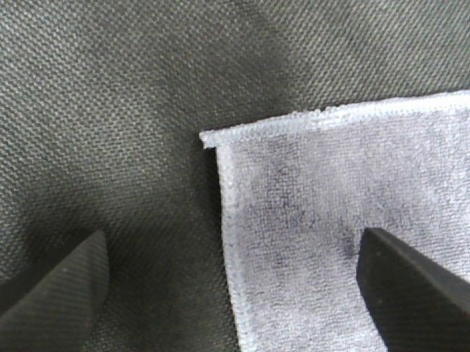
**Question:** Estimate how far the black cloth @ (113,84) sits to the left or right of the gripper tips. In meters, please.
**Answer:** Should be 0.040 m left.

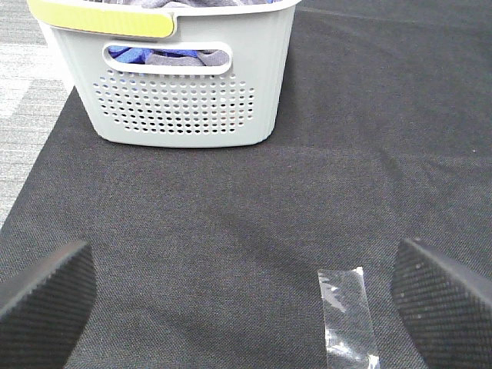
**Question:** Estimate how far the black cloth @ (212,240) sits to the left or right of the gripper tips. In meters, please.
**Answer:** Should be 0.030 m left.

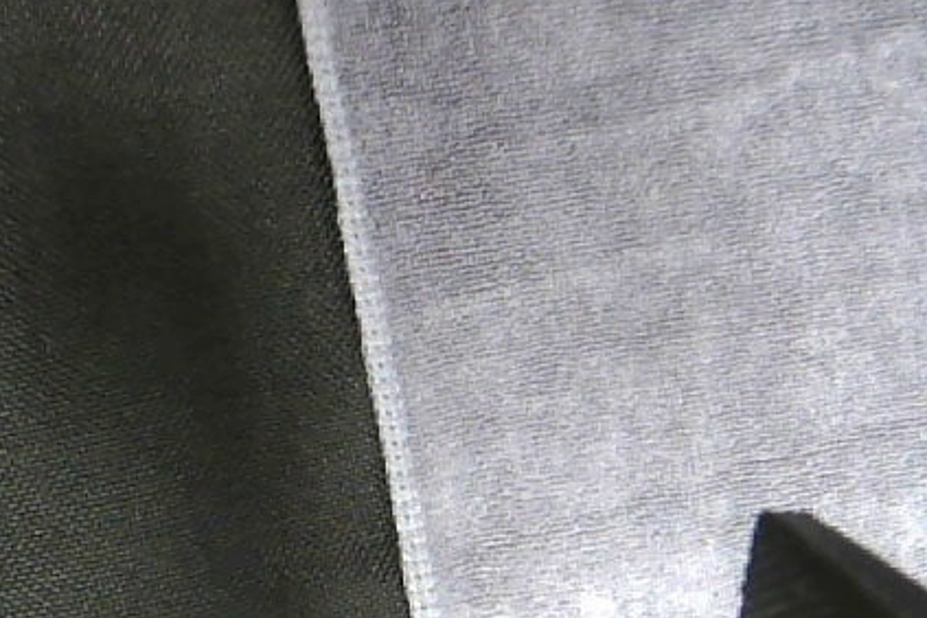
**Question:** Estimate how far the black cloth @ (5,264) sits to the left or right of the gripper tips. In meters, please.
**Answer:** Should be 0.071 m left.

